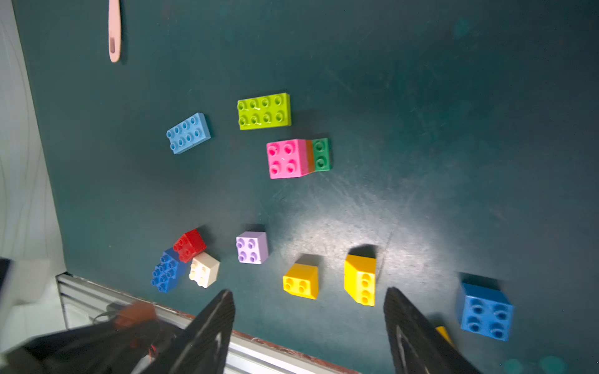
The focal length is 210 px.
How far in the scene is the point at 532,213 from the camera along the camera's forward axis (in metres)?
0.173

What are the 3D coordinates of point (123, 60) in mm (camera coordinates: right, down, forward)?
(-283, -181, 328)

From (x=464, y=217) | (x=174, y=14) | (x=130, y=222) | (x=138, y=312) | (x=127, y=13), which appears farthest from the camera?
(x=130, y=222)

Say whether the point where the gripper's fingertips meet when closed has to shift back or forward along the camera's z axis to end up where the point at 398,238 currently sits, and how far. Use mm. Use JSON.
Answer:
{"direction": "forward", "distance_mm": 118}

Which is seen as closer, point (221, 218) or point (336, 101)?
point (336, 101)

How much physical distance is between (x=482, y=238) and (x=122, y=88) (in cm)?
51.2

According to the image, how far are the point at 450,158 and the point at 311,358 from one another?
27.7 cm

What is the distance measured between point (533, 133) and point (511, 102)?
0.029 m

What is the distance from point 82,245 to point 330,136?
0.572 metres

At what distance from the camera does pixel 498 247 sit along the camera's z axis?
18.4cm

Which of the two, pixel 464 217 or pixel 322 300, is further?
pixel 322 300

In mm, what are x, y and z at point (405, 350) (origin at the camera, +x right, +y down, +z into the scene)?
(40, 61, 82)

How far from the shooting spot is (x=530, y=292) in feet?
0.591

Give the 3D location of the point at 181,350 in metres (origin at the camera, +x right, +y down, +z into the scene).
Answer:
(-0.037, 0.047, 0.064)

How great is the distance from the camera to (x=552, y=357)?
181 mm

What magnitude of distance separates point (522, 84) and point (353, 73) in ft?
0.438

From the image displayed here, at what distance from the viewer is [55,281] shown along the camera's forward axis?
0.497m

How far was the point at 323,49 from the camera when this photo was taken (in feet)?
0.706

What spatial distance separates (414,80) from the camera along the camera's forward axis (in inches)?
7.49

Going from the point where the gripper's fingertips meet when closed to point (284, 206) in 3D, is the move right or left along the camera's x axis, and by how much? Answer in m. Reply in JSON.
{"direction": "left", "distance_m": 0.024}

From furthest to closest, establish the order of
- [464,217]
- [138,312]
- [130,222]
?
1. [130,222]
2. [138,312]
3. [464,217]

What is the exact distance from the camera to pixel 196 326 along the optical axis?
0.073 m

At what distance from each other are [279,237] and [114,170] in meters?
0.334

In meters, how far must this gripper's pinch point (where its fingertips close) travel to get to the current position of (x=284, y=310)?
0.212

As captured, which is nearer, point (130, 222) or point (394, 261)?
point (394, 261)

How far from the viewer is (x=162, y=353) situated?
63mm

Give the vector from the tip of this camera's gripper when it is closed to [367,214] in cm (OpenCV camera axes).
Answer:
(6.6, -2.1, 12.6)
